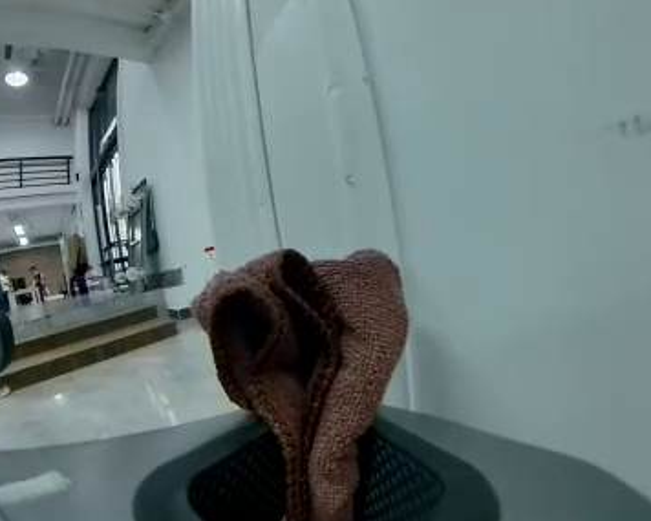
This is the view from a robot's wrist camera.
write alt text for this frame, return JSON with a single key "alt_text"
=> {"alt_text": "A bunched brown cloth in front of a pale wall, with steps and a bright indoor hall in the background on the left."}
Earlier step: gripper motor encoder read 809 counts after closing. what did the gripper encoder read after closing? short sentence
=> The gripper encoder read 809 counts after closing.
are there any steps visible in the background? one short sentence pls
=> Yes, there are steps on the left side of the background.
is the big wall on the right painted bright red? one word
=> No
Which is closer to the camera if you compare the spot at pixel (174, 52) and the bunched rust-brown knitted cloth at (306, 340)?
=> the bunched rust-brown knitted cloth at (306, 340)
